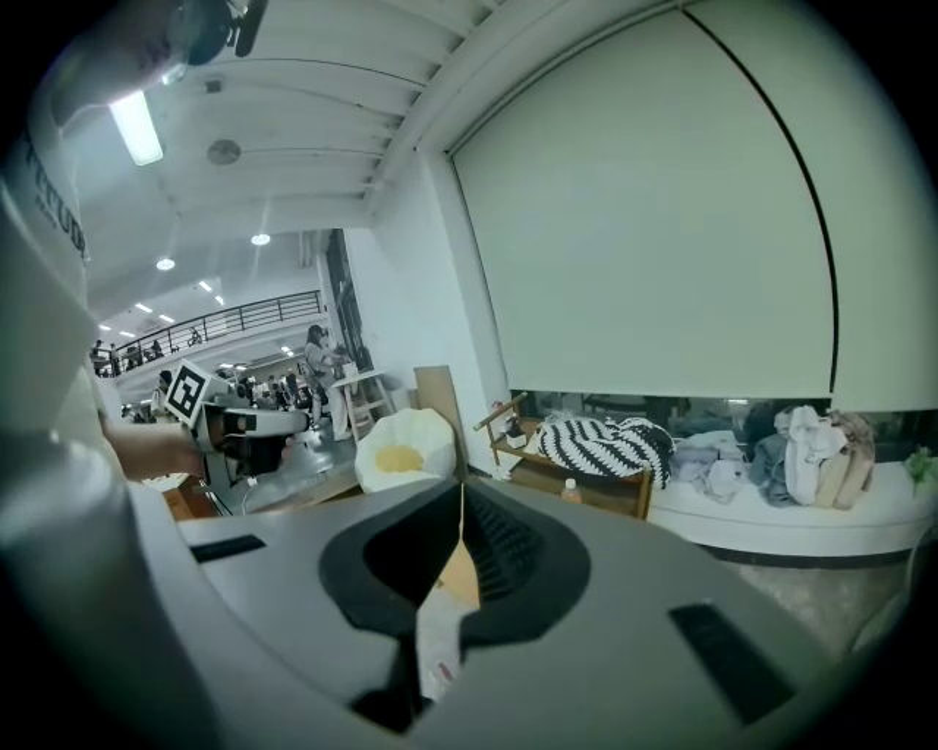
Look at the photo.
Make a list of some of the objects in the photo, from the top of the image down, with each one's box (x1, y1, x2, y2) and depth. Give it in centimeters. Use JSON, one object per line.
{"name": "wooden chair", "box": [473, 391, 651, 520], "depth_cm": 110.0}
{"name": "white egg-shaped cushion", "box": [355, 409, 456, 492], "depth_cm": 188.5}
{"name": "black white striped blanket", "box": [538, 417, 674, 489], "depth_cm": 65.1}
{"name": "plastic bottle", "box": [560, 478, 582, 504], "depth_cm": 63.5}

